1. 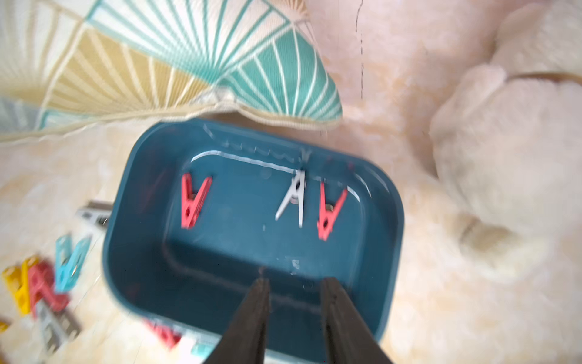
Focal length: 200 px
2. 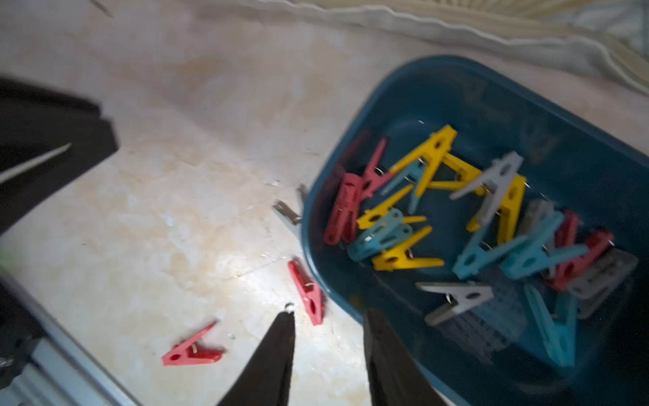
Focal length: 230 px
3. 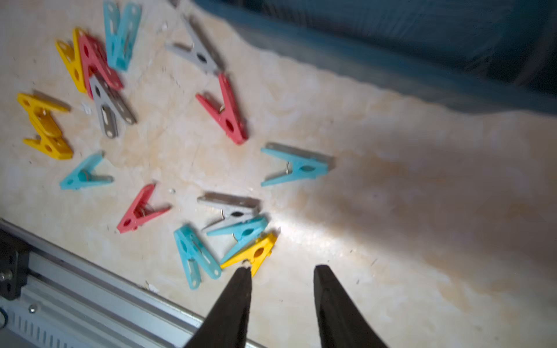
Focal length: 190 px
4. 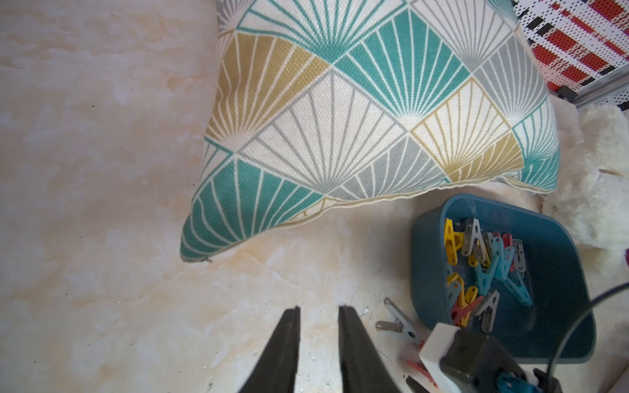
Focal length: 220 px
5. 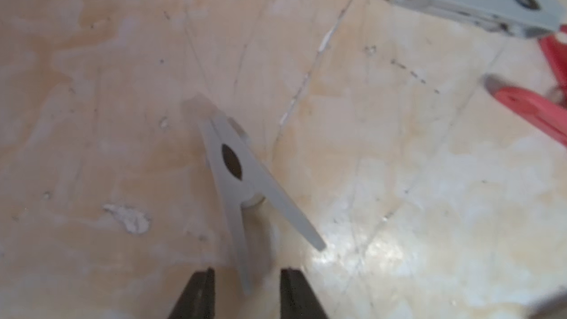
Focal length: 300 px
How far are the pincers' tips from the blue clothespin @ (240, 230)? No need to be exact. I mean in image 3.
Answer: 3 inches
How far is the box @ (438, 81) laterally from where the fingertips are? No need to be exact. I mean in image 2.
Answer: right 3 inches
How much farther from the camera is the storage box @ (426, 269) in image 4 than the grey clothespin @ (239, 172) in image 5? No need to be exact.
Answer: 6 inches
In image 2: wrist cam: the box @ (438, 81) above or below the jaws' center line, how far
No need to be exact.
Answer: up 3 inches
